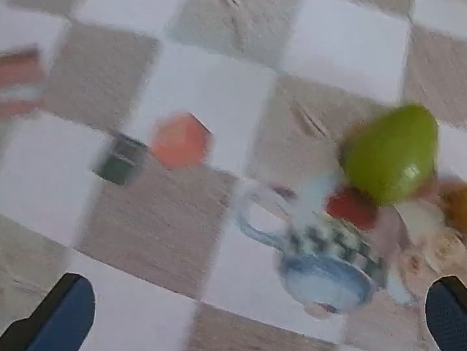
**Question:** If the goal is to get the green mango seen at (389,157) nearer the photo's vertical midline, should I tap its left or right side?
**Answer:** right

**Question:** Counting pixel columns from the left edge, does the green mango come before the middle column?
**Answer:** no

